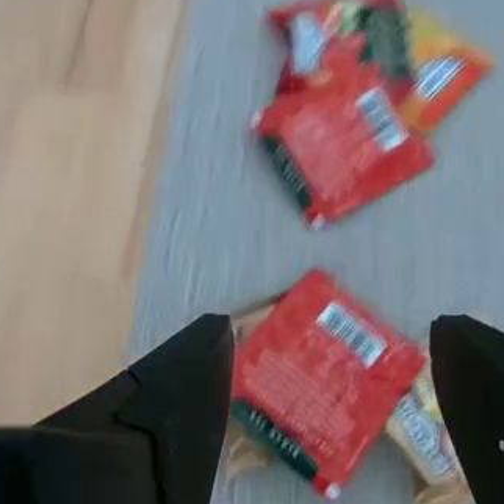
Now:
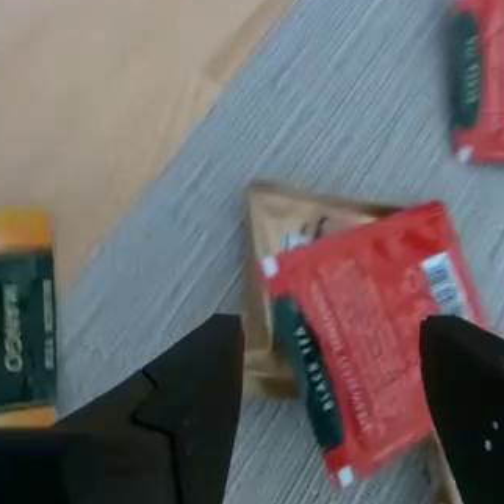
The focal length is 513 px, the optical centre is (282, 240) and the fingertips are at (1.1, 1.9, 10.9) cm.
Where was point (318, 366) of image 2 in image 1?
[275, 431]
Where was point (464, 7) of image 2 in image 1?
[262, 131]
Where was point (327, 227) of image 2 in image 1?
[245, 332]
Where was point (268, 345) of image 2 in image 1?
[238, 439]
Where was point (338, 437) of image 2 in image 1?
[314, 468]
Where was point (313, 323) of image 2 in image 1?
[259, 404]
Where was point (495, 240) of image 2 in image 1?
[370, 266]
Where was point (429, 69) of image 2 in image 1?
[264, 182]
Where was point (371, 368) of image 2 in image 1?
[312, 411]
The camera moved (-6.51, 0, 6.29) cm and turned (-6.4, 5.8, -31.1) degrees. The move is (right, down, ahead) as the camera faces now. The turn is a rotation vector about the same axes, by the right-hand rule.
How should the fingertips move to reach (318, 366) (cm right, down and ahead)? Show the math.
Match in image 1: (275, 431)
Lens distortion: small
With the camera's turn undone = (275, 431) rotated by (6.4, -5.8, 31.1) degrees = (145, 329)
Disparity in x = 145 − 318 = -173 px
Pixels from centre = 145 − 282 = -137 px
Depth = (focal length × move right − pixels from centre × move ahead) ÷ disparity = (513 × (-6.51) − (-137) × 6.29) ÷ (-173) = (-3339.63 − (-861.73)) ÷ (-173) = -2477.9 ÷ (-173) = 14.3 cm
Right of the camera = (x − centre x) × depth ÷ focal length = (318 − 282) × 14.3 ÷ 513 = 1.0 cm
Down from the camera = (y − centre y) × depth ÷ focal length = (366 − 240) × 14.3 ÷ 513 = 3.5 cm
From the fingertips = (right, down, depth) − fingertips = (1.0, 3.5, 14.3) − (1.1, 1.9, 10.9) = (-0.1, 1.6, 3.4) cm
Between the fingers? no
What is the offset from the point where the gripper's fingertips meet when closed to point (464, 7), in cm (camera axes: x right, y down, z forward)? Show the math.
Match in image 1: (262, 131)
Lens distortion: small
With the camera's turn undone = (262, 131) rotated by (6.4, -5.8, 31.1) degrees = (288, 63)
Disparity in x = 288 − 464 = -176 px
Pixels from centre = 288 − 282 = 6 px
Depth = (focal length × move right − pixels from centre × move ahead) ÷ disparity = (513 × (-6.51) − 6 × 6.29) ÷ (-176) = (-3339.63 − 37.74) ÷ (-176) = -3377.37 ÷ (-176) = 19.2 cm
Right of the camera = (x − centre x) × depth ÷ focal length = (464 − 282) × 19.2 ÷ 513 = 6.8 cm
Down from the camera = (y − centre y) × depth ÷ focal length = (7 − 240) × 19.2 ÷ 513 = -8.7 cm
From the fingertips = (right, down, depth) − fingertips = (6.8, -8.7, 19.2) − (1.1, 1.9, 10.9) = (5.7, -10.6, 8.3) cm
Between the fingers? no
